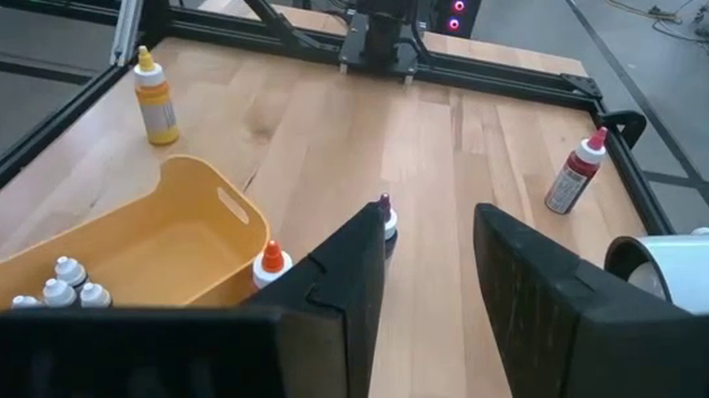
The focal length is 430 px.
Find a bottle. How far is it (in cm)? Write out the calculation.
Pixel: (586, 157)
Edge pixels: (551, 210), (606, 128)
Span in the image = sqrt((606 - 551)**2 + (210 - 128)**2) = 99 px
Real span ~ 11.7 cm
Depth = focal length * real span / span in the image = 430 * 11.7 / 99 = 50.8 cm
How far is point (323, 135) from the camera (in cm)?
56.2
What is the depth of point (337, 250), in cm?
7.8
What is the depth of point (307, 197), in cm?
47.6
